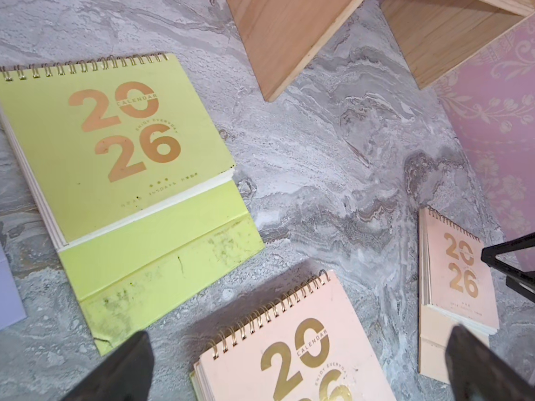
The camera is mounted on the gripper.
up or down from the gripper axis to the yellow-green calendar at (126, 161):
Down.
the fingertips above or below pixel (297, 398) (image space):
Above.
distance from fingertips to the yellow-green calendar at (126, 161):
0.234 metres.
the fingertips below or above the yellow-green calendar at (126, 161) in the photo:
Below.
